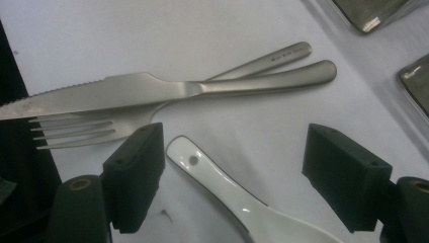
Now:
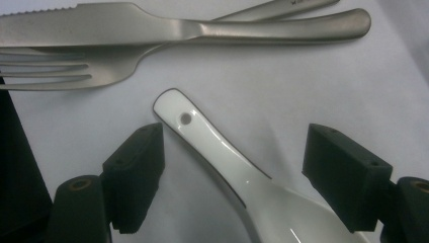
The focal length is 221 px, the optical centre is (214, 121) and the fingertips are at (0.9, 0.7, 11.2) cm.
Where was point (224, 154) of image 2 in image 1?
[226, 187]
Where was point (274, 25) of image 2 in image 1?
[259, 79]
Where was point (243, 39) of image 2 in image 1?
[235, 92]
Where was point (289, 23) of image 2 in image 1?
[270, 76]
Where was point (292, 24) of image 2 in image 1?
[273, 77]
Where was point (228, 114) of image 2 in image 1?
[227, 154]
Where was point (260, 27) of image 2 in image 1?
[248, 82]
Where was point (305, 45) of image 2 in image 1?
[285, 91]
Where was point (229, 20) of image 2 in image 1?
[221, 79]
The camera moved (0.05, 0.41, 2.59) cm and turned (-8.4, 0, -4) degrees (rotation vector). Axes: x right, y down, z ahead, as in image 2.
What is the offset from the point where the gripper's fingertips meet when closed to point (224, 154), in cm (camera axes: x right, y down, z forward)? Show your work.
Match in image 1: (226, 187)
Lens distortion: small
With the camera's turn undone = (226, 187) rotated by (8.4, 0, 4) degrees = (222, 154)
Shift in x = 222 − 224 = -2 px, too small to triangulate
Estimated depth ≈ 10.8 cm
Right of the camera = (x − centre x) × depth ÷ focal length = (224 − 214) × 10.8 ÷ 221 = 0.5 cm
Down from the camera = (y − centre y) × depth ÷ focal length = (154 − 121) × 10.8 ÷ 221 = 1.6 cm
From the fingertips = (right, down, depth) − fingertips = (0.5, 1.6, 10.8) − (0.9, 0.7, 11.2) = (-0.4, 0.9, -0.4) cm
Between the fingers? yes
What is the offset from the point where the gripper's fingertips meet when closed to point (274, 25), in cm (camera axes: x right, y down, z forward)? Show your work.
Match in image 1: (259, 79)
Lens distortion: small
With the camera's turn undone = (259, 79) rotated by (8.4, 0, 4) degrees = (265, 48)
Shift in y = 48 − 25 = 23 px
Pixels from centre = 48 − 121 = -73 px
Depth = (focal length × move down − pixels from centre × move ahead) ÷ shift = (221 × 0.41 − (-73) × 2.59) ÷ 23 = (90.61 − (-189.07)) ÷ 23 = 279.68 ÷ 23 = 12.2 cm
Right of the camera = (x − centre x) × depth ÷ focal length = (274 − 214) × 12.2 ÷ 221 = 3.3 cm
Down from the camera = (y − centre y) × depth ÷ focal length = (25 − 121) × 12.2 ÷ 221 = -5.3 cm
From the fingertips = (right, down, depth) − fingertips = (3.3, -5.3, 12.2) − (0.9, 0.7, 11.2) = (2.4, -6.0, 1.0) cm
Between the fingers? no
